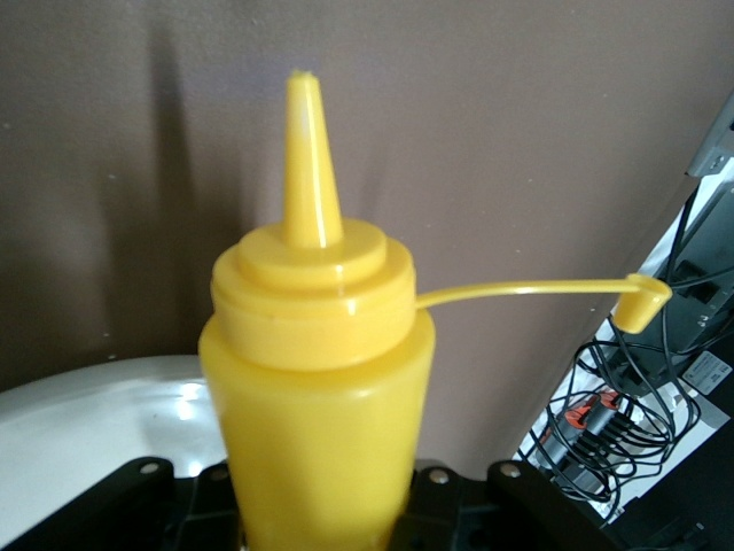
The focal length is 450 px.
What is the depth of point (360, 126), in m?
0.159
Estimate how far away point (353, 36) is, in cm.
13.8
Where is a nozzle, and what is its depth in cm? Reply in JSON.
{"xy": [312, 215], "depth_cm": 7.6}
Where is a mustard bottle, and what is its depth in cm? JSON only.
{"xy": [317, 341], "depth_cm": 6.8}
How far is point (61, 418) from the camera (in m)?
0.142
